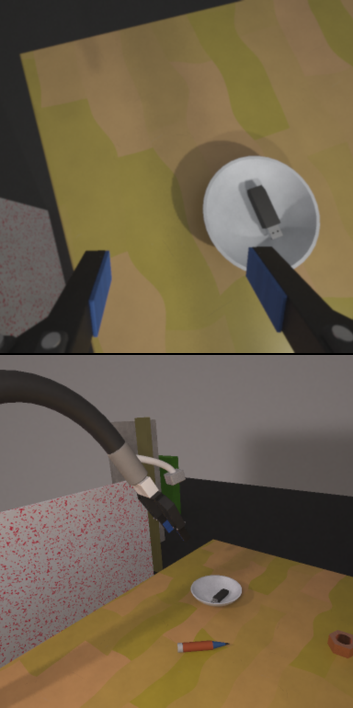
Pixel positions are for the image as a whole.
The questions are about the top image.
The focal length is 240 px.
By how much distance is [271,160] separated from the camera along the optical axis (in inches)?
9.81

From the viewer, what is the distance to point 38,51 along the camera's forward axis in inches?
10.83

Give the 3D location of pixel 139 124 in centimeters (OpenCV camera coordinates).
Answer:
(-4.3, -5.9, 26.8)

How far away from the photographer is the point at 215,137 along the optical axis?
0.276 metres

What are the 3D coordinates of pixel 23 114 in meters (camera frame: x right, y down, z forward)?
(-0.801, -0.326, 1.172)

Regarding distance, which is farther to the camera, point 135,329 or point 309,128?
point 309,128

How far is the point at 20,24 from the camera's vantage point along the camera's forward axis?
4.266ft

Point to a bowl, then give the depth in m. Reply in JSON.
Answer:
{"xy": [241, 218], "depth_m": 0.252}

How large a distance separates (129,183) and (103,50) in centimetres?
17.2

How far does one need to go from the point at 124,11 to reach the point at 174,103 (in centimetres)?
148.2

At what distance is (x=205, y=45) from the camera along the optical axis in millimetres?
306

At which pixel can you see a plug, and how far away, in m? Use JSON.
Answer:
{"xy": [265, 211], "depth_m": 0.246}

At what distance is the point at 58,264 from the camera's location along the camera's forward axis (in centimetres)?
99.6

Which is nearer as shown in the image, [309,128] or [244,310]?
[244,310]

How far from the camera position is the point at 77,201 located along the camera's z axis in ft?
0.781

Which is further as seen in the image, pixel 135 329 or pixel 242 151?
pixel 242 151

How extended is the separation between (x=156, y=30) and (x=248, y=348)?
368mm

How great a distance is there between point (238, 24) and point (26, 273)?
33.95 inches

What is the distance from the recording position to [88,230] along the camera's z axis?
23.3 cm
